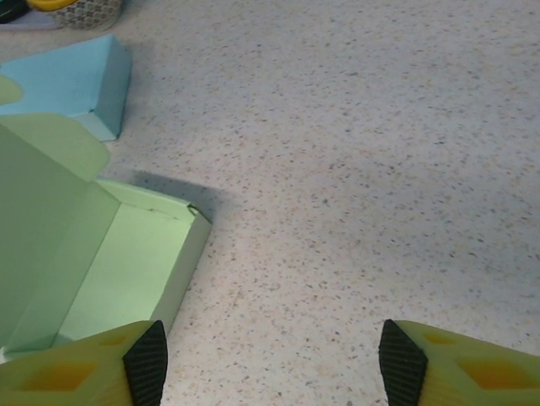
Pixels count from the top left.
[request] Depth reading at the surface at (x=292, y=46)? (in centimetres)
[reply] around 37.5 cm
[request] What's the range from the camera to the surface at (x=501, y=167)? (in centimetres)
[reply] around 27.7 cm
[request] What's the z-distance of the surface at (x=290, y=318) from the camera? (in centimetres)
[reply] around 27.3 cm
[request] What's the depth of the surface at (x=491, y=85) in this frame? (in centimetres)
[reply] around 30.4 cm
